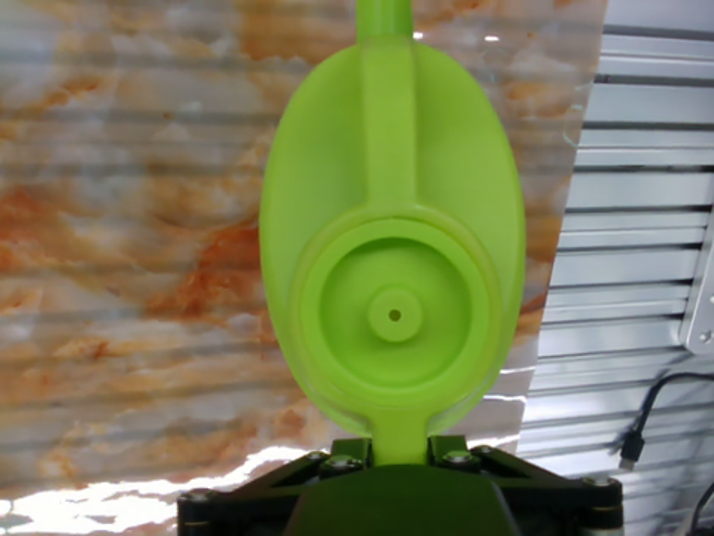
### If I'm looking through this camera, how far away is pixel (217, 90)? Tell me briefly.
Approximately 20.2 in.

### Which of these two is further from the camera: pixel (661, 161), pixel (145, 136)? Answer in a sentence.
I'd go with pixel (661, 161).

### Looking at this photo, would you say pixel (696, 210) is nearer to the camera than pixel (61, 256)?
No.

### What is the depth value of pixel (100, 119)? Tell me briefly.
Approximately 19.9 in.

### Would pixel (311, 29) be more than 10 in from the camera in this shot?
Yes.

